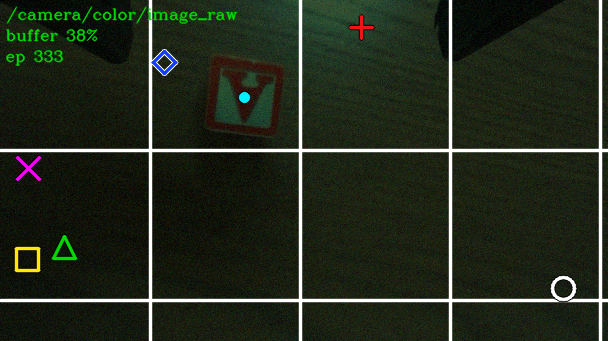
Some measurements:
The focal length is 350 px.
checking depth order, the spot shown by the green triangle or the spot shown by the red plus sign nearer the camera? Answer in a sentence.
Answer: It's the spot shown by the green triangle.
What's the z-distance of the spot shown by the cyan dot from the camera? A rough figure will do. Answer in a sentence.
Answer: It's roughly 136 mm from the lens.
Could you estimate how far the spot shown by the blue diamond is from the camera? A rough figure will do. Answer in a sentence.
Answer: The camera is 157 mm from the spot shown by the blue diamond.
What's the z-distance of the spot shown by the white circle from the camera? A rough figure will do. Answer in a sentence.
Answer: It's 220 mm away.
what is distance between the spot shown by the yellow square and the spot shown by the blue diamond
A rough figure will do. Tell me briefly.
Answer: About 106 mm, straight-line.
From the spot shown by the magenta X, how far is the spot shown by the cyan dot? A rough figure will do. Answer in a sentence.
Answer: That's roughly 101 mm.
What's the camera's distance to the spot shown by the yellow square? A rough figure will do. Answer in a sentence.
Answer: It's 151 mm away.
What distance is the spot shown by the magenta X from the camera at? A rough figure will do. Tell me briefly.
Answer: About 148 mm.
